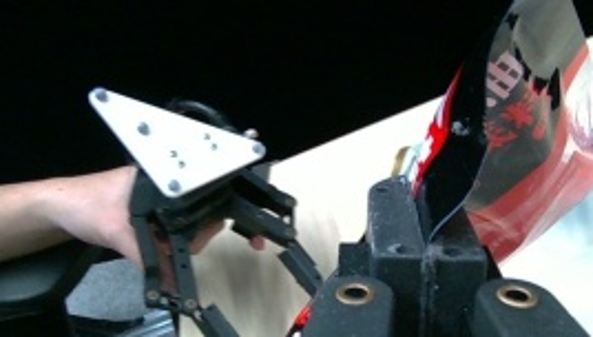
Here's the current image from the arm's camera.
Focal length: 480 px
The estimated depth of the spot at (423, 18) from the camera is 100.0 centimetres.
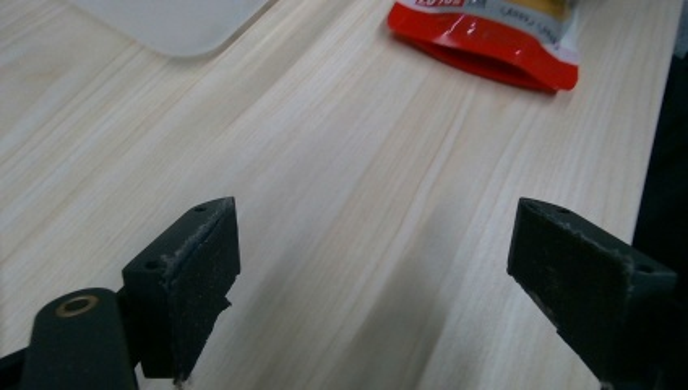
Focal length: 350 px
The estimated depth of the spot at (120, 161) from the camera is 13.5 centimetres.
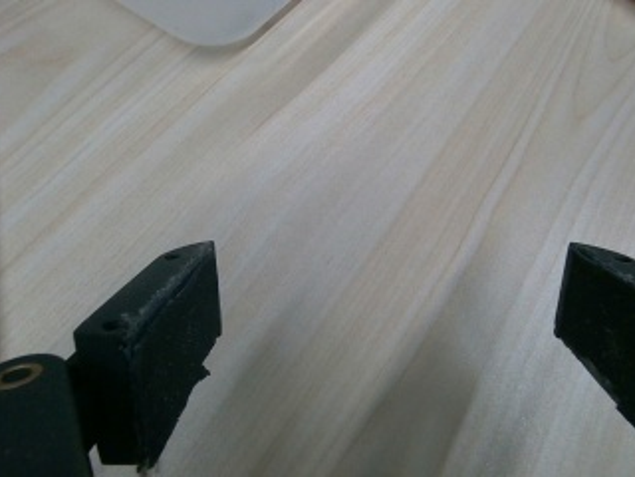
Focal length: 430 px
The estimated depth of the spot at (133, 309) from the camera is 6.9 centimetres.
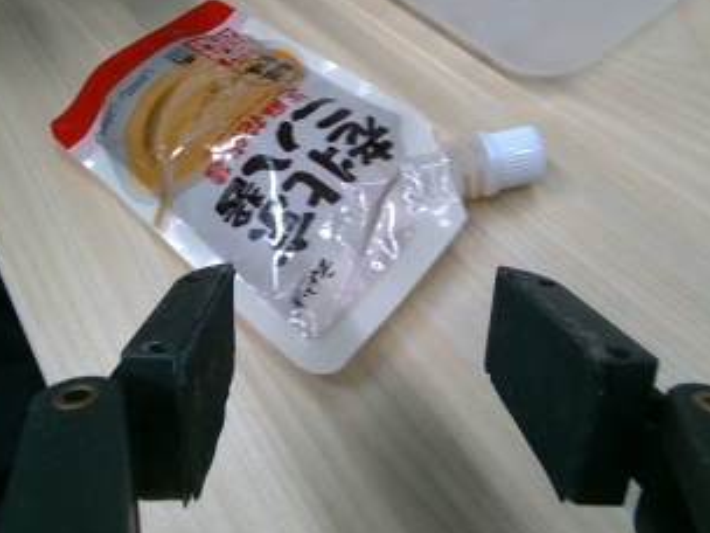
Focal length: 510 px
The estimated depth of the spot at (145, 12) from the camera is 23.8 centimetres.
